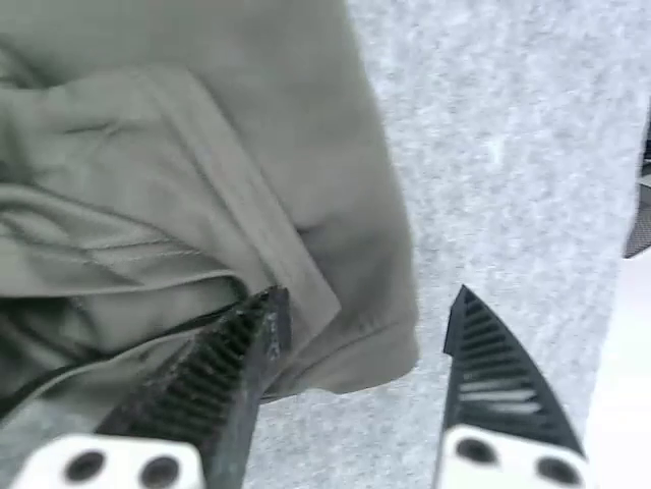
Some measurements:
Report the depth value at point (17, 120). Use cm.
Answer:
It's roughly 12.9cm from the lens.
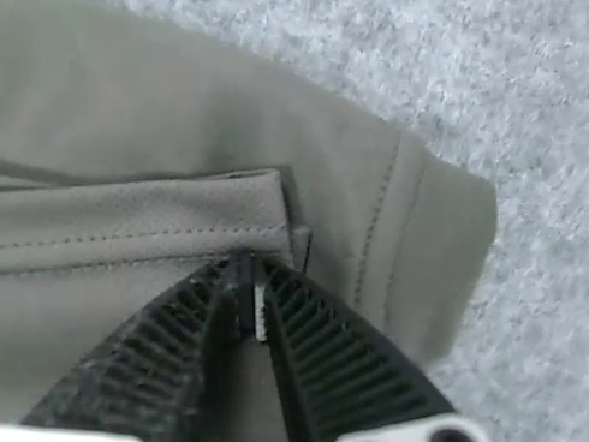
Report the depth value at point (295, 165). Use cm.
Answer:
It's roughly 13.6cm from the lens.
